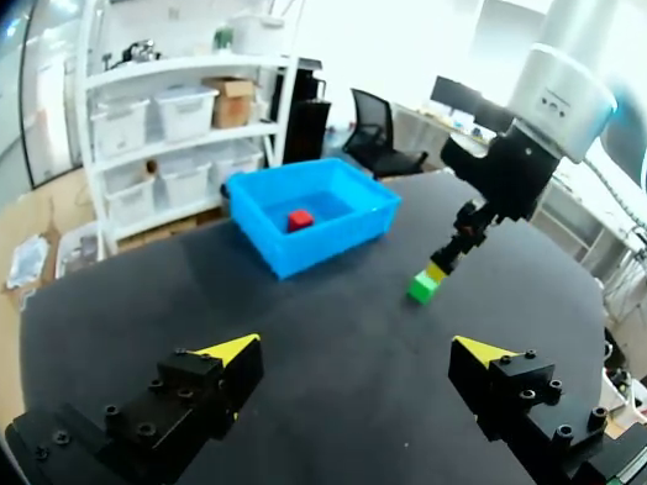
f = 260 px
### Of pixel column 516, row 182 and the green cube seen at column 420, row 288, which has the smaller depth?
pixel column 516, row 182

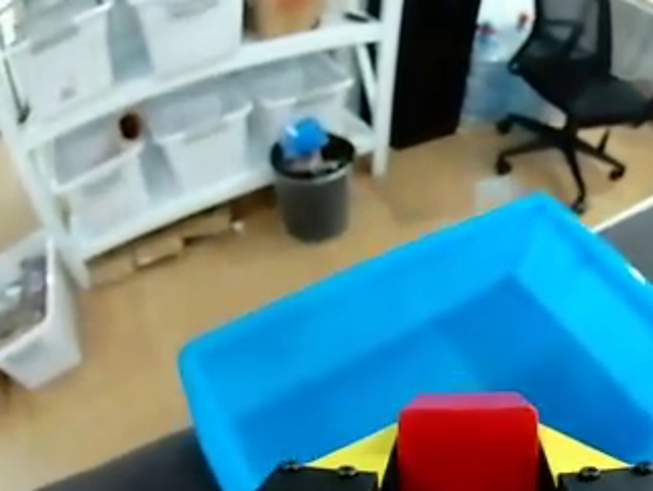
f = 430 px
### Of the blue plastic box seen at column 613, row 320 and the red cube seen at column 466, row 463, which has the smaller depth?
the red cube

